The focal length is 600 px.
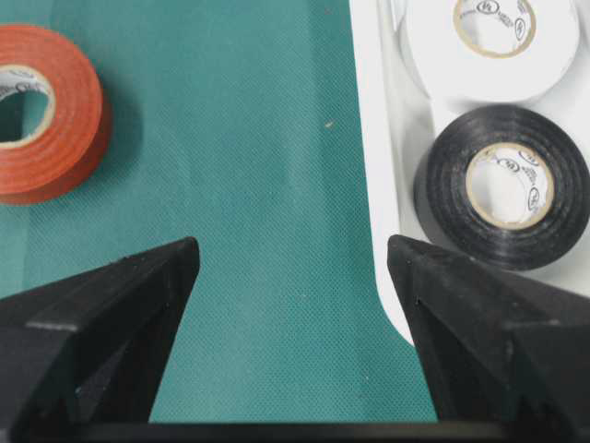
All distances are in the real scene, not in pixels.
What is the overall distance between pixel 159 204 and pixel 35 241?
0.175 feet

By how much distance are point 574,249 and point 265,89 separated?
0.154 meters

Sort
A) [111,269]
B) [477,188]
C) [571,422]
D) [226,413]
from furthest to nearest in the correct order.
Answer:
[477,188] → [226,413] → [111,269] → [571,422]

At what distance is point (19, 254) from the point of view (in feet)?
0.819

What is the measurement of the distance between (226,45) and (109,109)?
6.1 cm

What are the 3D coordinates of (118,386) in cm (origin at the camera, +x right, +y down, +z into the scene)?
(-3.5, 3.2, 12.1)

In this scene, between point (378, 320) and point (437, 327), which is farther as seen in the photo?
point (378, 320)

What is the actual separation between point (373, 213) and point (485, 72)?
90mm

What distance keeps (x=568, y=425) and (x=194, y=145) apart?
21.4cm

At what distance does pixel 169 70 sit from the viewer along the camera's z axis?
0.893 ft

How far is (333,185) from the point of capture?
26.4cm

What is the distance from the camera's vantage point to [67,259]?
0.250 m

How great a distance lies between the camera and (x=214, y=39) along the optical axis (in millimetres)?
277

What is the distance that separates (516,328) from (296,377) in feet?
0.550

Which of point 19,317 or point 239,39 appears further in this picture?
point 239,39

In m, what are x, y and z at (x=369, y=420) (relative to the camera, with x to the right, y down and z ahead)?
(0.032, 0.077, 0.243)

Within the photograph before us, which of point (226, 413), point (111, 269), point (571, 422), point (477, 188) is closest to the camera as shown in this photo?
point (571, 422)

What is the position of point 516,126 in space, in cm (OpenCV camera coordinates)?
(9.5, -4.3, 25.1)

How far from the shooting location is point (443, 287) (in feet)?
0.373

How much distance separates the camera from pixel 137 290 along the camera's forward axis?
4.47 inches

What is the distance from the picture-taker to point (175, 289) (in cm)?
13.8

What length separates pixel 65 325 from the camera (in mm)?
90

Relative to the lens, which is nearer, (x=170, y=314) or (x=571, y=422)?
(x=571, y=422)
